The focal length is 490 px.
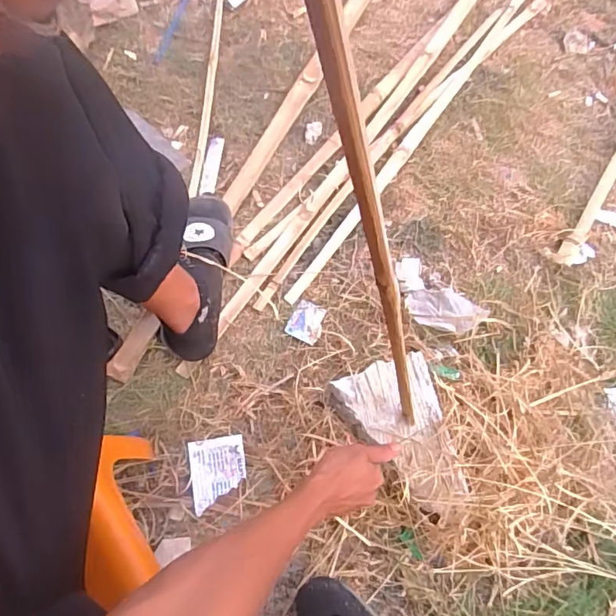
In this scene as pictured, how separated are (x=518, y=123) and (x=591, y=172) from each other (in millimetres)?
153

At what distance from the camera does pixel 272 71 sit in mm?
962

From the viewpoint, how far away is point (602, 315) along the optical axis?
0.741 meters

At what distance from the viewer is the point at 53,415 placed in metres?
0.315

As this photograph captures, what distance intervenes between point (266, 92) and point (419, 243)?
400mm

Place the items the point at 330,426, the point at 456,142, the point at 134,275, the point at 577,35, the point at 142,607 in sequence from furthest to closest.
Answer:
the point at 577,35 > the point at 456,142 > the point at 330,426 > the point at 134,275 > the point at 142,607

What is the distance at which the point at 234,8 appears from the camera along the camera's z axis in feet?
3.409

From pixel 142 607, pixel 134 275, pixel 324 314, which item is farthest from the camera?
pixel 324 314

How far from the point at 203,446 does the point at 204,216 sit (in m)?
0.336

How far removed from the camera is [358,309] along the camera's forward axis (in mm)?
739

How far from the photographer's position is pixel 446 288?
751mm

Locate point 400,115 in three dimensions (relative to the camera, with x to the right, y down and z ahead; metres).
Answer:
(0.161, -0.322, 0.881)

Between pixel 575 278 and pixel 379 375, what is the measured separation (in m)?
0.374

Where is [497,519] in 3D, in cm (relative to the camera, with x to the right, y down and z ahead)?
(23.7, 26.4, 56.9)

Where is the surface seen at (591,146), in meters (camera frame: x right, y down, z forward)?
(0.507, -0.281, 0.891)

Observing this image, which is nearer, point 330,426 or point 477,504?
point 477,504

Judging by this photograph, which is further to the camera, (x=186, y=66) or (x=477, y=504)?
(x=186, y=66)

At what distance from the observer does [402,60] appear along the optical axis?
0.938 meters

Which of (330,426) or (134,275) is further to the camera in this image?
(330,426)

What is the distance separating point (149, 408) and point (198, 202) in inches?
12.61

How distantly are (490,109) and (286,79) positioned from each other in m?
0.368

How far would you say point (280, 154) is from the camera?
0.875m

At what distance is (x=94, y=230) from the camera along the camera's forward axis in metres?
0.324
